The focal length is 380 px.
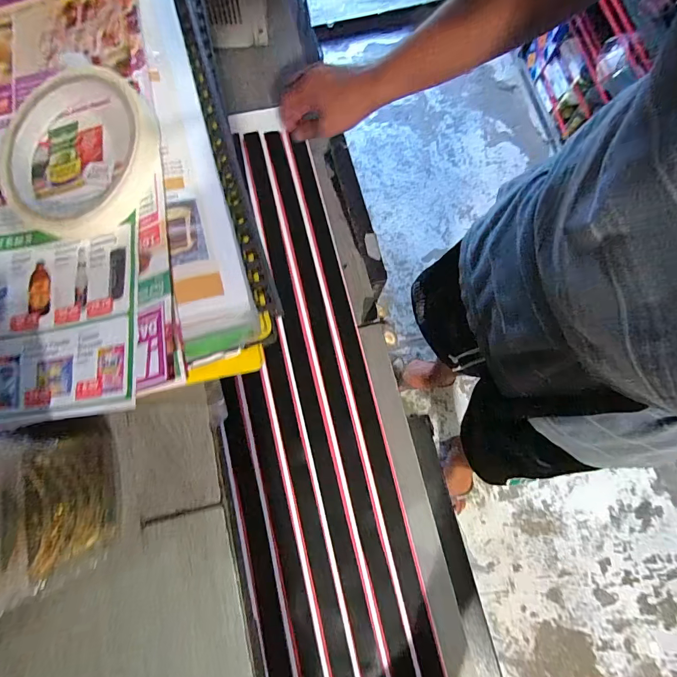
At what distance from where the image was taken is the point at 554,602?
3.954ft

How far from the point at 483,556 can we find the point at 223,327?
1.318 m

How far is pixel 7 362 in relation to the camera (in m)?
0.195

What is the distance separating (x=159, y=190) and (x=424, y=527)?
473 mm

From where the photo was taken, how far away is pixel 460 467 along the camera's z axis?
118.6 cm

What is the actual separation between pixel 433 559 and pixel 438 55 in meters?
0.583

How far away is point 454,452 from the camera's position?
1.221 meters

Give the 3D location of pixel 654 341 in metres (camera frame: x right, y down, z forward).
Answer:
(0.229, 0.002, 0.287)

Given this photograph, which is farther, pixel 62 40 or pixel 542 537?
pixel 542 537

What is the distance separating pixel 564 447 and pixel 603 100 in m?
1.238

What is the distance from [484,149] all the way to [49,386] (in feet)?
5.438

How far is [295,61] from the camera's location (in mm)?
626

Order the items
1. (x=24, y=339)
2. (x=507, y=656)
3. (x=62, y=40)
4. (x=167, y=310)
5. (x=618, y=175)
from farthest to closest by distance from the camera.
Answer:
(x=507, y=656)
(x=618, y=175)
(x=62, y=40)
(x=24, y=339)
(x=167, y=310)

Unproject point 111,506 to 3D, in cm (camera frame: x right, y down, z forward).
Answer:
(-12.9, 9.5, 20.8)

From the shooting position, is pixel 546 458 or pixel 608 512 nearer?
pixel 546 458

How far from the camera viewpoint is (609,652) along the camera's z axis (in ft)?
3.939

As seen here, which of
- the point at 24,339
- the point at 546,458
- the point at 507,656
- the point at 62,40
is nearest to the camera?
the point at 24,339

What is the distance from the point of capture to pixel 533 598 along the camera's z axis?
3.930ft

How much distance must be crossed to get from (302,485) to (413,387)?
0.831 m

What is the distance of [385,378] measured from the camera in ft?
1.714

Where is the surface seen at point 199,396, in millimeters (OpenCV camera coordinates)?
(-85, 35, 225)

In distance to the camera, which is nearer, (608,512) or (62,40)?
(62,40)

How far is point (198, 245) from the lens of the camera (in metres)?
0.193
